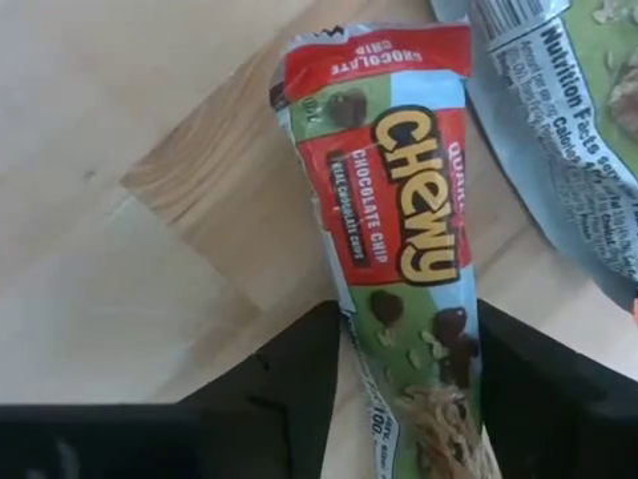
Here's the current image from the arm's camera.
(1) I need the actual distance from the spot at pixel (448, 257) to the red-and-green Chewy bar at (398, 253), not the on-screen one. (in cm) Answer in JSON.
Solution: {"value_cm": 0.9}
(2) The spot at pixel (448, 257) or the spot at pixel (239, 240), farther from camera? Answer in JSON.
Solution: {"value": "spot at pixel (239, 240)"}
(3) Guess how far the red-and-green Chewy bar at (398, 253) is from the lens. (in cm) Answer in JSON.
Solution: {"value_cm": 7.9}
